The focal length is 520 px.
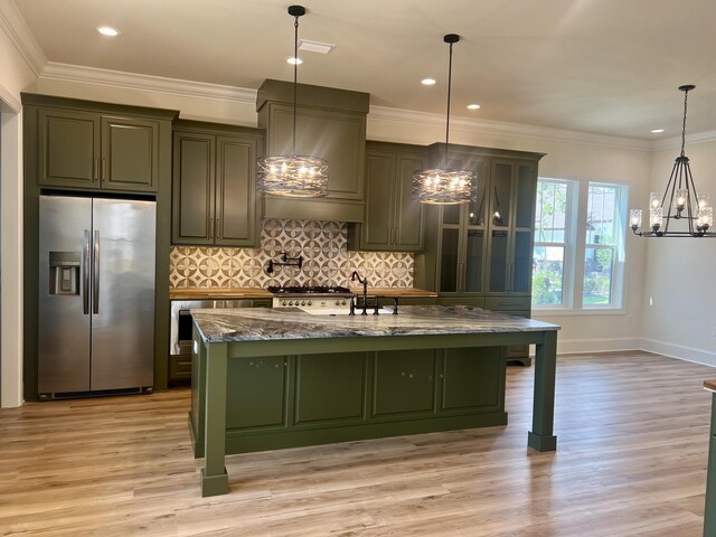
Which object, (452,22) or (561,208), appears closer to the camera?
(452,22)

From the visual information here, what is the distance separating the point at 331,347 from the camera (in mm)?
2998

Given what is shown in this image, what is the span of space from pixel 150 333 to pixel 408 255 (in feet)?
9.92

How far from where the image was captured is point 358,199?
17.8 ft

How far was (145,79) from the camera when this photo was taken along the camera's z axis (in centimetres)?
504

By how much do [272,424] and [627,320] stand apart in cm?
591

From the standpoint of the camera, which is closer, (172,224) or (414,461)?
(414,461)

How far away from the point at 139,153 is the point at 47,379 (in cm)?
204

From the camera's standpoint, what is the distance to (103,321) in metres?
4.43

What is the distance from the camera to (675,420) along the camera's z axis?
4348 mm

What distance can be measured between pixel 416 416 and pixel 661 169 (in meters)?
5.68

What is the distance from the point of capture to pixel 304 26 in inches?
147

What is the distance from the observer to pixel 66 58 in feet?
15.0

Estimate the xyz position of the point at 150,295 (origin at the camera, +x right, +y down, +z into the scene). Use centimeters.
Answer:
(-182, 24, 459)

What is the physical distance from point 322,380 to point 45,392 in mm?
2531

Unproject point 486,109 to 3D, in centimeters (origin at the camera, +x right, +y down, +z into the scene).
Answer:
(144, -179, 586)

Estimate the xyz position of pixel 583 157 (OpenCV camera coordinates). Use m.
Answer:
(3.02, -1.49, 7.00)

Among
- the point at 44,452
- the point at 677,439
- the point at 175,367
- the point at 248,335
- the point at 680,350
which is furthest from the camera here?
the point at 680,350

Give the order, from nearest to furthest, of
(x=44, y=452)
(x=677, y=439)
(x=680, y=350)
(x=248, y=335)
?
(x=248, y=335)
(x=44, y=452)
(x=677, y=439)
(x=680, y=350)

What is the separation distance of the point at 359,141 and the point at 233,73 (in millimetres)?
1390

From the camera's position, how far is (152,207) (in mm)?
4551

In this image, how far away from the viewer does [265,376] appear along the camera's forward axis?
3301mm

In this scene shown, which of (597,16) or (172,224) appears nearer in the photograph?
(597,16)
